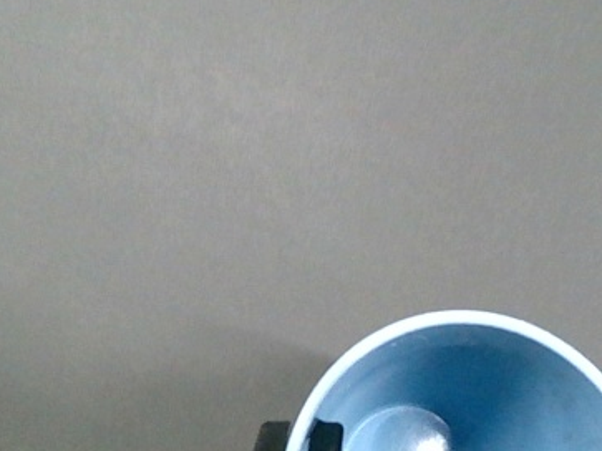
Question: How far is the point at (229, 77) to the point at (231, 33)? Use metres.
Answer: About 0.021 m.

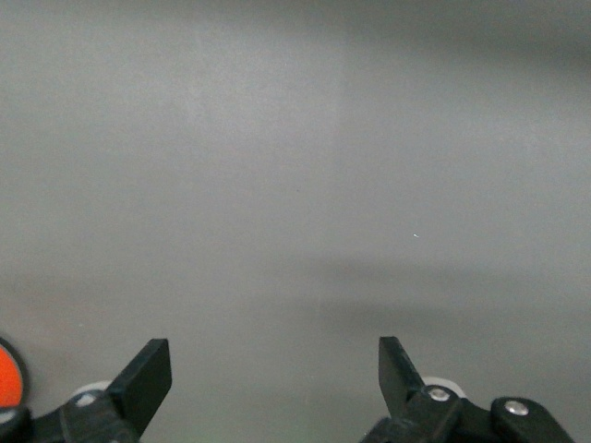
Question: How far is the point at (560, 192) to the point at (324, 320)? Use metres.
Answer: About 0.410 m.

